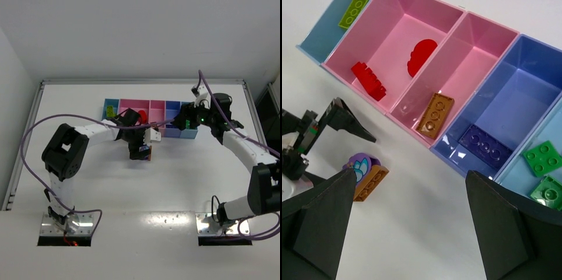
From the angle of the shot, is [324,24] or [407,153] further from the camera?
[324,24]

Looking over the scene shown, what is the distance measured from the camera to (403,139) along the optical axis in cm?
35.1

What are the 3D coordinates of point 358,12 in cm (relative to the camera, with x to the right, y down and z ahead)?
(-10.7, -21.5, 38.2)

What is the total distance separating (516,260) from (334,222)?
0.080m

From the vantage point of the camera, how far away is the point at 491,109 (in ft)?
1.041

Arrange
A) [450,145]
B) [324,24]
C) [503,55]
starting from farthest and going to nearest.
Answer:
1. [324,24]
2. [450,145]
3. [503,55]

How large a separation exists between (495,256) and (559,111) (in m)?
0.252

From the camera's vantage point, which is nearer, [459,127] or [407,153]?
[459,127]

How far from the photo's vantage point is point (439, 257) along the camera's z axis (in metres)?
0.294

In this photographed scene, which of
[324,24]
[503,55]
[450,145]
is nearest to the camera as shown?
[503,55]

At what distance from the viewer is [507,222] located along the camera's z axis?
0.086 metres

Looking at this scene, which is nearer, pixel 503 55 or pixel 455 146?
pixel 503 55

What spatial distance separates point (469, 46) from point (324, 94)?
272 millimetres

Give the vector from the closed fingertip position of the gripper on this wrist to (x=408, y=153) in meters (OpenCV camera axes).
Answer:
(-0.011, -0.004, 0.194)

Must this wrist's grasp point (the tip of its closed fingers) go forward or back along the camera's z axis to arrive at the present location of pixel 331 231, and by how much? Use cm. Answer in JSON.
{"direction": "back", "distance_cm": 4.5}

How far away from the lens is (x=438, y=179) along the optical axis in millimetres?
319

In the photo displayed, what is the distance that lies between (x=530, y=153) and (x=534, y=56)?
0.115m

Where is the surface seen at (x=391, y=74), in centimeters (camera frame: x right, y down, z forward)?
(-5.2, -10.9, 38.5)

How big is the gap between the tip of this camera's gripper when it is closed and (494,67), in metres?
0.177

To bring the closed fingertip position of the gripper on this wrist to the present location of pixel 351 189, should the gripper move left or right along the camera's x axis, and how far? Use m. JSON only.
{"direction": "left", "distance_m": 0.035}

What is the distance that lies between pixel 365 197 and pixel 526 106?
0.849 ft

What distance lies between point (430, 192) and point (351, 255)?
152 millimetres

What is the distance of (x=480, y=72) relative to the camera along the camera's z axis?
33.6 centimetres

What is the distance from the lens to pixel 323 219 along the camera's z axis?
9.4 centimetres

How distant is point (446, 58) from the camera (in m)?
0.311

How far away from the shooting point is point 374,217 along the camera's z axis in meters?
0.334

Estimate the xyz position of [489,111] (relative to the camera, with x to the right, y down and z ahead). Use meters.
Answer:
(0.092, -0.039, 0.317)
